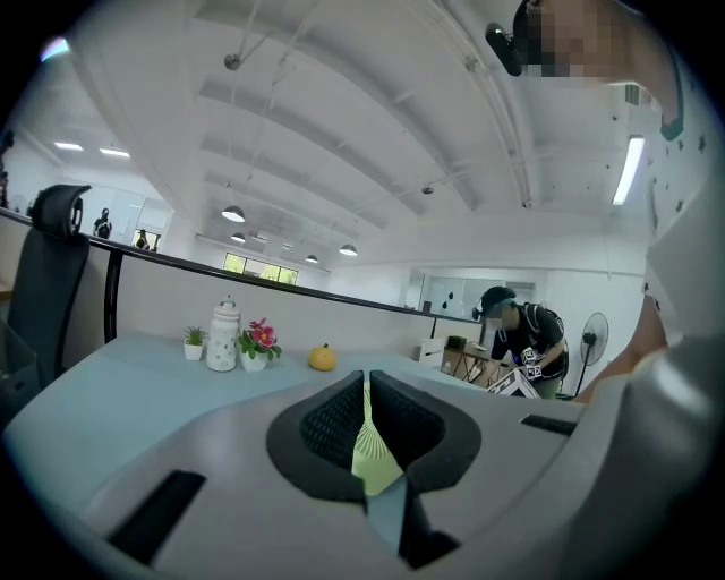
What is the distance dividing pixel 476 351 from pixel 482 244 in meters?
2.762

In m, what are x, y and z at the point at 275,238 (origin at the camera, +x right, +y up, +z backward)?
(-2.723, 1.590, -4.911)

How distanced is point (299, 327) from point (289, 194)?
15.246ft

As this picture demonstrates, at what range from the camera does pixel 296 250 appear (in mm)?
5200

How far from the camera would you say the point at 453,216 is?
381.2cm

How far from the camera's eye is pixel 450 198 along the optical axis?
3.257 metres

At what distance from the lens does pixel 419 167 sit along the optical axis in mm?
2713

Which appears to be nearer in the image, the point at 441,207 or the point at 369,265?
the point at 441,207

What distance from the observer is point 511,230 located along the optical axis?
8.973 feet

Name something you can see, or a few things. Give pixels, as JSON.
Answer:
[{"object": "person", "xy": [517, 341]}, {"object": "fan", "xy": [369, 452]}]

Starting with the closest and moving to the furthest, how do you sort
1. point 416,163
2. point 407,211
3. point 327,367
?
point 327,367, point 416,163, point 407,211

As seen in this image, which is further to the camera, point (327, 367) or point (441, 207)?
point (441, 207)

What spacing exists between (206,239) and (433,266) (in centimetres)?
670.9

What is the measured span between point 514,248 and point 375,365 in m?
3.703

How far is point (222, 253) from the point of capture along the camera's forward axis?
449.6cm

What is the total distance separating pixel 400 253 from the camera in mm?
4771

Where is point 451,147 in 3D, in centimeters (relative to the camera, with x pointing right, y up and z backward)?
(139.0, 222.1, -204.8)

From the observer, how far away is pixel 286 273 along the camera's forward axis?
16.616 ft
